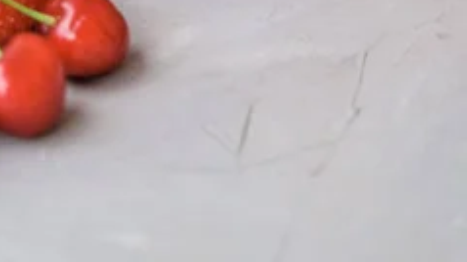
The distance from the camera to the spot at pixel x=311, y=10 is 61.8 cm.
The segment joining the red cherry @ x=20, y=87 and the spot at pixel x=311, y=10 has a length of 9.0 cm.
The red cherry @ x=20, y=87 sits 56.6 cm from the camera.
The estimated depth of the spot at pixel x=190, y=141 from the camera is 57.3 cm.
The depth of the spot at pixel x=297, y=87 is 58.9 cm.
